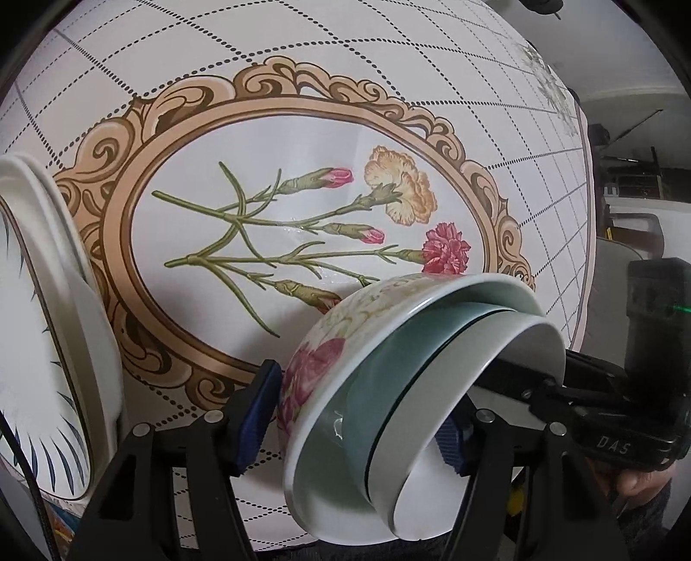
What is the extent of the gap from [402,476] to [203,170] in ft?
0.471

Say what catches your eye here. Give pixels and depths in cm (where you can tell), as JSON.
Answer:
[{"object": "green bowl", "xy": [380, 389]}, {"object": "white bowl", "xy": [467, 371], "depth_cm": 6.5}, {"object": "floral bowl", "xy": [315, 371]}, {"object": "table", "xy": [302, 130], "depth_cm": 11.6}]

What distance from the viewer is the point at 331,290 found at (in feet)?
0.451

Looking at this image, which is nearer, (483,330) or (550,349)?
(483,330)

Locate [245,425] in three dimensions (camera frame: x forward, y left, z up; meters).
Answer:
(0.071, 0.032, -0.042)

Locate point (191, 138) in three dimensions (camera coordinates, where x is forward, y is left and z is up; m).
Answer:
(0.096, 0.075, 0.075)

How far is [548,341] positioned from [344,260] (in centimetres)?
11.3

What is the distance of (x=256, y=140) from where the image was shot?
4.28 inches

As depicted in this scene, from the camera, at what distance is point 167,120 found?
0.289 feet

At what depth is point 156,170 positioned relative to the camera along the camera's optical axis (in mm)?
93

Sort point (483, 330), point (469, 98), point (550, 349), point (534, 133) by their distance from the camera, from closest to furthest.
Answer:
point (483, 330) < point (550, 349) < point (469, 98) < point (534, 133)

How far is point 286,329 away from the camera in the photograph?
13.2cm

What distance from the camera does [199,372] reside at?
0.118 metres

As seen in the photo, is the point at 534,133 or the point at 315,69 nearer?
the point at 315,69

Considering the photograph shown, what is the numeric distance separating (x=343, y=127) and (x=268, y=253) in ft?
0.262

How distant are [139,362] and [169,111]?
131 millimetres

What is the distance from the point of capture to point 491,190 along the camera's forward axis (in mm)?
172

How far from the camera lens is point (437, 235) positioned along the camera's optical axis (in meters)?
0.158
